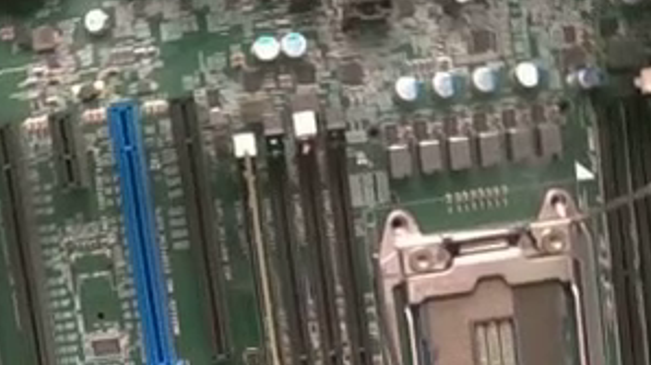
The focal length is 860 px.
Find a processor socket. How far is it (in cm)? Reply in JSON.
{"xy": [494, 342], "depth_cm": 30.2}
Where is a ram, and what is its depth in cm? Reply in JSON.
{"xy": [269, 296], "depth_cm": 29.7}
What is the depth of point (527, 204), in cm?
30.1
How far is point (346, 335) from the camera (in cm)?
30.2
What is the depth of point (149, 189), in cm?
29.4
